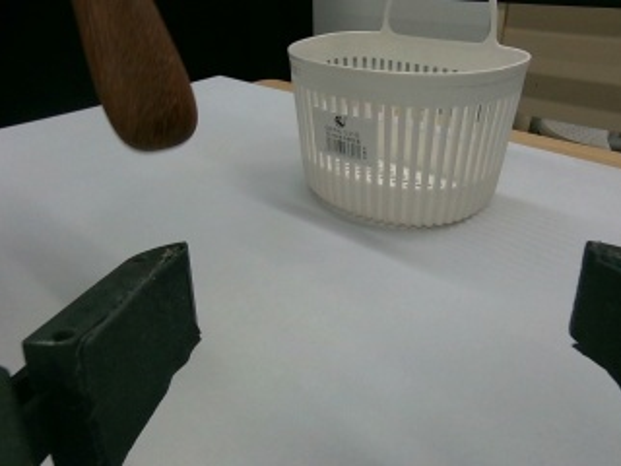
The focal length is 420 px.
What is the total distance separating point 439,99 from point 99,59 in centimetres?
16.1

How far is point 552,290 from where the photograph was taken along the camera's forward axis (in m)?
0.222

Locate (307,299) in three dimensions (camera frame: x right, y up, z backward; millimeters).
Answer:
(-1, -36, -229)

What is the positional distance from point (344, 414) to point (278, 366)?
39mm

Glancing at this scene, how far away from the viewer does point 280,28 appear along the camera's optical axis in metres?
1.424

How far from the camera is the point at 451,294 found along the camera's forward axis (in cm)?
22.5

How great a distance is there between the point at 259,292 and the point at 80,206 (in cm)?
17.9

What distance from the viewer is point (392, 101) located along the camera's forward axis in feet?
0.757

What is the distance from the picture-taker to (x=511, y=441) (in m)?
0.154

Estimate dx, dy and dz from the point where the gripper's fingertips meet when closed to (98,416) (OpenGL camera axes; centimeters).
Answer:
(-4.9, -1.8, 4.7)

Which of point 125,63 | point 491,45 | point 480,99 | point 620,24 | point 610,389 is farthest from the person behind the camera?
point 620,24

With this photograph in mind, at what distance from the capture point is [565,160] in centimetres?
36.3

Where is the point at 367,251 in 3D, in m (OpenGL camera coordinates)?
(0.036, -0.012, -0.263)

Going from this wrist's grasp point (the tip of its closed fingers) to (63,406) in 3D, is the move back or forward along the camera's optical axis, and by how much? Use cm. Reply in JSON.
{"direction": "back", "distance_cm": 4.9}

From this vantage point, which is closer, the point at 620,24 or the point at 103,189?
the point at 103,189

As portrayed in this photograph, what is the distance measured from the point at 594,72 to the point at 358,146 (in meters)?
1.261

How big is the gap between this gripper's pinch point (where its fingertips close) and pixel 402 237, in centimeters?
16.7

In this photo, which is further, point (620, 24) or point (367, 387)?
point (620, 24)

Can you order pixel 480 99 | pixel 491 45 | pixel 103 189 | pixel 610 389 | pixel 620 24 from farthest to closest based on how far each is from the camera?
pixel 620 24, pixel 103 189, pixel 491 45, pixel 480 99, pixel 610 389

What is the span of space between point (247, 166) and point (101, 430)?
1.069 ft

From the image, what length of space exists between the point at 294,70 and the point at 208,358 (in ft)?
0.612

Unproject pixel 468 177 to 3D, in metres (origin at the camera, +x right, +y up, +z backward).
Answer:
(0.100, 0.035, -0.259)

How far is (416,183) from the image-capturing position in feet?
0.847

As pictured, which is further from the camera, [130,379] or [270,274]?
[270,274]

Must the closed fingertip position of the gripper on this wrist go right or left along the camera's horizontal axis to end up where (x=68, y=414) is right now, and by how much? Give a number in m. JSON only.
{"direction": "left", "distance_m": 0.053}

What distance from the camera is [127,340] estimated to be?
0.230 feet

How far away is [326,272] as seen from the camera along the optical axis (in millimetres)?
247
